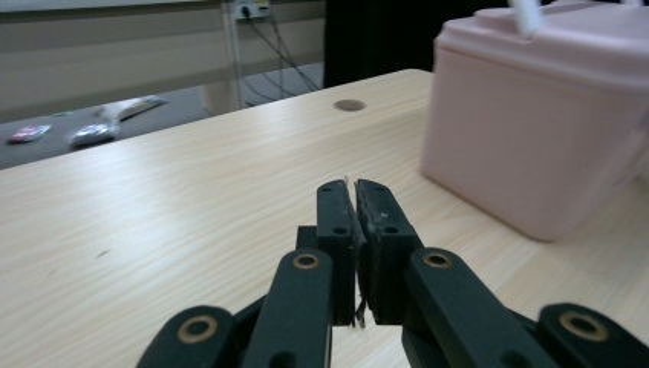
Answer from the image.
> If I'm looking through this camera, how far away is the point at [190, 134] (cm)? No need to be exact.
41 cm
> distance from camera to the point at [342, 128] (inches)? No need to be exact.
18 in
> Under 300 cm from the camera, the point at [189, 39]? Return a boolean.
True
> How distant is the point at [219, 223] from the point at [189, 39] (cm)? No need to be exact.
142 cm
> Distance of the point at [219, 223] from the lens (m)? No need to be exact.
0.27 m
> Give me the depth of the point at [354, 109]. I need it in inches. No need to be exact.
20 in
